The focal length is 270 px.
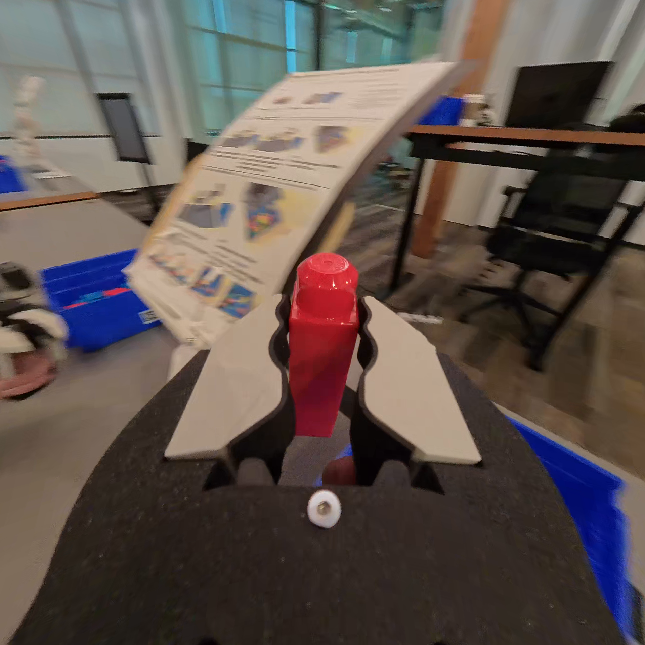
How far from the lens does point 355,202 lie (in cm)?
437.4

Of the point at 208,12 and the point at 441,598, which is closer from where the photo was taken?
the point at 441,598

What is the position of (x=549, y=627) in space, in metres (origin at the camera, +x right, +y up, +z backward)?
(0.031, -0.042, -0.038)

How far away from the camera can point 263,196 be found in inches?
12.67

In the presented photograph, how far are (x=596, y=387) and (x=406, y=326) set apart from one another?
195.8cm

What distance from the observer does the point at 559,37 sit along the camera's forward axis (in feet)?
8.09

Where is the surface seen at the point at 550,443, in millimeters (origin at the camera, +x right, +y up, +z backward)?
(238, -127, -283)

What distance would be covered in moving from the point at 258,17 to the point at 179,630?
22.290 ft

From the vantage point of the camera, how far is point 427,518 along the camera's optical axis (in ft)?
0.16

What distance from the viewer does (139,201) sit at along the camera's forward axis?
404.9 cm

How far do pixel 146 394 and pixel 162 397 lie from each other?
454mm

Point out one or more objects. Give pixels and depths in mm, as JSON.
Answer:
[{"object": "blue bin", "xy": [101, 314], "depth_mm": 493}, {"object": "tall red block", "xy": [323, 352], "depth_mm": 127}]

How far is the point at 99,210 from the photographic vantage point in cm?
141.3

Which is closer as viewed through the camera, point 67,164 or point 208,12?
point 67,164

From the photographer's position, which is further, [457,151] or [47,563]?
[457,151]

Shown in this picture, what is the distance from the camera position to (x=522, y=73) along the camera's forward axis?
3.693 ft

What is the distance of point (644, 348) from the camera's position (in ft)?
5.53

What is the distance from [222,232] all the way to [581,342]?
2250 mm
